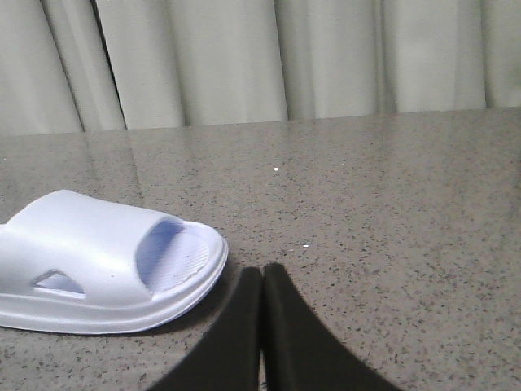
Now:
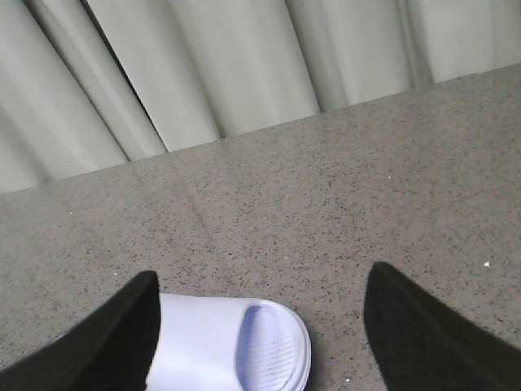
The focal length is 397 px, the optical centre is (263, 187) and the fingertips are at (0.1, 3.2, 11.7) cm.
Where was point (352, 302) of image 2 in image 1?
[282, 243]
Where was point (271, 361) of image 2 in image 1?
[180, 270]
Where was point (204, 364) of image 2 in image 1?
[101, 248]
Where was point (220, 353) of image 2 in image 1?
[122, 242]
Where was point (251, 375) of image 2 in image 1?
[155, 278]
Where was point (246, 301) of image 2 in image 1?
[167, 216]
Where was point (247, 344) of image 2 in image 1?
[160, 254]
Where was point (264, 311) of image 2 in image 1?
[186, 233]
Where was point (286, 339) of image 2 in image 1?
[202, 251]
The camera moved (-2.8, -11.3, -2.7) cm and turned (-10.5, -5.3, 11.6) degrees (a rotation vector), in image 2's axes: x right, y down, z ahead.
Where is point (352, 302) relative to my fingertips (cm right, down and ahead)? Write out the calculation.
Match in image 1: (282, 243)
Lens distortion: small
Corrected for the turn = (282, 243) rotated by (10.5, 5.3, -11.6) degrees = (322, 162)
Disparity in y = 162 − 302 = -140 px
Pixels from centre = 162 − 187 = -25 px
Depth = (focal length × move down − pixels from centre × move ahead) / disparity = (397 × (-11.3) − (-25) × (-2.7)) / (-140) = (-4486.1 − 67.5) / (-140) = -4553.6 / (-140) = 32.5 cm
Right of the camera = (x − centre x) × depth / focal length = (352 − 263) × 32.5 / 397 = 7.3 cm
Down from the camera = (y − centre y) × depth / focal length = (302 − 187) × 32.5 / 397 = 9.4 cm
Offset = (right, down, depth) − fingertips = (7.3, 9.4, 32.5) − (0.1, 3.2, 11.7) = (7.2, 6.2, 20.8) cm
Is that point where the fingertips would close? no
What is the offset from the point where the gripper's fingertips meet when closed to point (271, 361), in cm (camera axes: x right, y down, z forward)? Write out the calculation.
Match in image 1: (180, 270)
Lens distortion: small
Corrected for the turn = (180, 270) rotated by (10.5, 5.3, -11.6) degrees = (229, 207)
Disparity in y = 207 − 361 = -154 px
Pixels from centre = 207 − 187 = 20 px
Depth = (focal length × move down − pixels from centre × move ahead) / disparity = (397 × (-11.3) − 20 × (-2.7)) / (-154) = (-4486.1 − (-54)) / (-154) = -4432.1 / (-154) = 28.8 cm
Right of the camera = (x − centre x) × depth / focal length = (271 − 263) × 28.8 / 397 = 0.6 cm
Down from the camera = (y − centre y) × depth / focal length = (361 − 187) × 28.8 / 397 = 12.6 cm
Offset = (right, down, depth) − fingertips = (0.6, 12.6, 28.8) − (0.1, 3.2, 11.7) = (0.5, 9.4, 17.1) cm
Is that point where the fingertips would close? no
